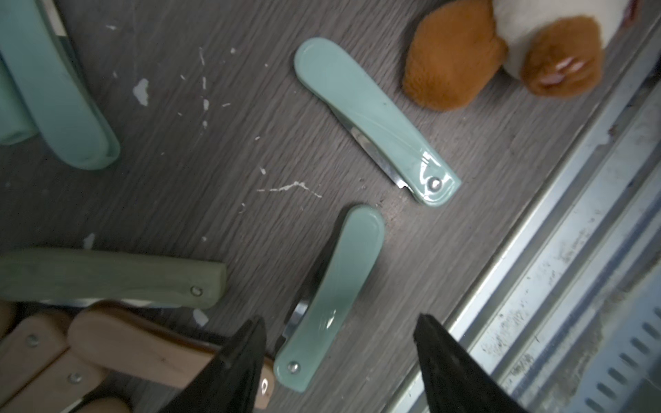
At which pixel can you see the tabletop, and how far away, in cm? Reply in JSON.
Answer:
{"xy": [171, 200], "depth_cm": 11.1}

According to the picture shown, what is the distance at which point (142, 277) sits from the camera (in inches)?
4.19

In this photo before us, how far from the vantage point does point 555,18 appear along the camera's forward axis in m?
0.088

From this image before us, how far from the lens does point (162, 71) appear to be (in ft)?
0.345

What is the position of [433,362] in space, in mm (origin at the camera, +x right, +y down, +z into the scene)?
(33, 53, 79)

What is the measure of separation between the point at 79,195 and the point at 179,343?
80mm

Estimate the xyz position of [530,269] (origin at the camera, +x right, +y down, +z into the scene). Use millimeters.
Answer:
(112, 38, 133)

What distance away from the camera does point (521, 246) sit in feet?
0.432

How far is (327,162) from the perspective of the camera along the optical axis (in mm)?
117

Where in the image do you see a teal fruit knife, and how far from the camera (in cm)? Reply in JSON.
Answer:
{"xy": [332, 283], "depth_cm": 12.0}

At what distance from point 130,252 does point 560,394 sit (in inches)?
10.16

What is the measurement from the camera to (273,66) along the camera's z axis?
0.360 feet

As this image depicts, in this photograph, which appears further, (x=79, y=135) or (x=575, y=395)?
(x=575, y=395)

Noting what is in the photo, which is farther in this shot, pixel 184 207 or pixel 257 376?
pixel 184 207

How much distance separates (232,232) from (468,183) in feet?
0.414

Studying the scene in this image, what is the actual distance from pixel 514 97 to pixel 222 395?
17.2cm

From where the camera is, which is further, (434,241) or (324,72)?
(434,241)

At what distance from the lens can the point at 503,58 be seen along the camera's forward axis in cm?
10.5

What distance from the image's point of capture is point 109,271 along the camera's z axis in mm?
104
